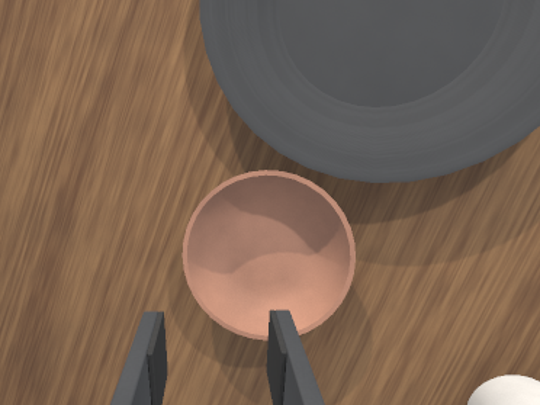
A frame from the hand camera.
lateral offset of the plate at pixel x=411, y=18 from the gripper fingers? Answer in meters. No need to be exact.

right: 0.12 m

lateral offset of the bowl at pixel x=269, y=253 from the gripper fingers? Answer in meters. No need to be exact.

right: 0.04 m

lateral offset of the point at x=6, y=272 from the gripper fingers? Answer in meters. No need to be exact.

left: 0.17 m

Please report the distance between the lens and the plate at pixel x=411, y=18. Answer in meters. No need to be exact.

0.20 m

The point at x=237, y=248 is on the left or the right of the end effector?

right

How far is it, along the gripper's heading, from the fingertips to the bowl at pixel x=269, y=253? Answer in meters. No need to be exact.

0.12 m

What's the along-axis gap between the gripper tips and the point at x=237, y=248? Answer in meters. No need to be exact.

0.12 m

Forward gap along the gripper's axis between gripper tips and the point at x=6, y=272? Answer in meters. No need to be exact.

0.16 m

